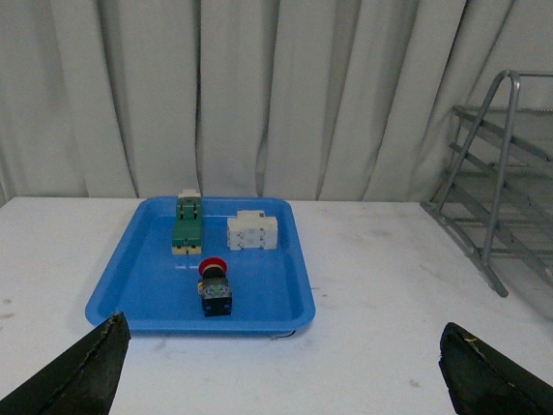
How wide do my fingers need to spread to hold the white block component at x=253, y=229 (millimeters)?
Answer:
Probably around 76 millimeters.
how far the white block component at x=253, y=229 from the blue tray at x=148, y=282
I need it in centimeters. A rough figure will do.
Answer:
About 18 centimeters, straight-line.
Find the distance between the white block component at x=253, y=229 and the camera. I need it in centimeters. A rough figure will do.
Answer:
About 60 centimeters.
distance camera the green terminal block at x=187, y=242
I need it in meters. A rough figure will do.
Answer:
The camera is 0.58 meters from the green terminal block at x=187, y=242.
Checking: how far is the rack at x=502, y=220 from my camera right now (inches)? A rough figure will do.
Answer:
I'd estimate 22 inches.
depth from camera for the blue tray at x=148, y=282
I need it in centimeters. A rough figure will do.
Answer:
I'd say 53 centimeters.
